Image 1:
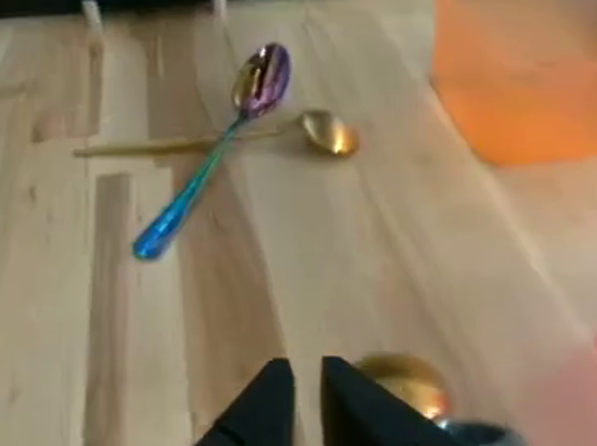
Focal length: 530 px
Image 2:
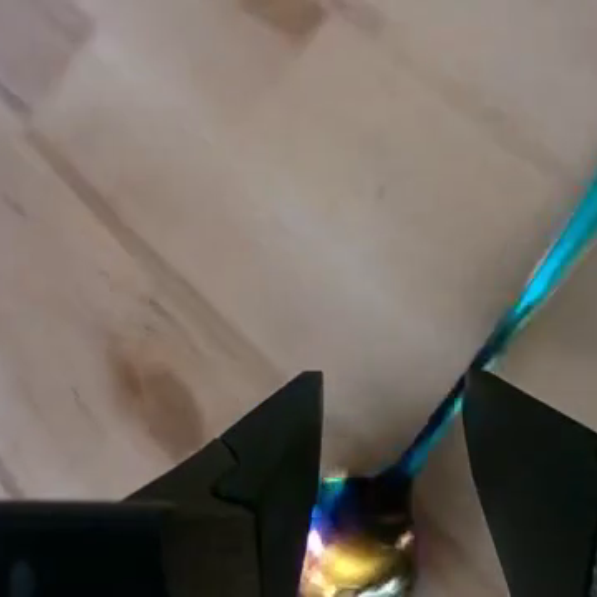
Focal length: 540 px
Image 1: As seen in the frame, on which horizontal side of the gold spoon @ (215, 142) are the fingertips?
right
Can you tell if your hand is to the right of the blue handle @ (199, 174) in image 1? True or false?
True.
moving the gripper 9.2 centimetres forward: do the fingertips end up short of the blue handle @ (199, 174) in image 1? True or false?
True.
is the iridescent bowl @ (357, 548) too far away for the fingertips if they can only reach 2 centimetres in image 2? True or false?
True.
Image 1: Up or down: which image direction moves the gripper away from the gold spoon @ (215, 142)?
down
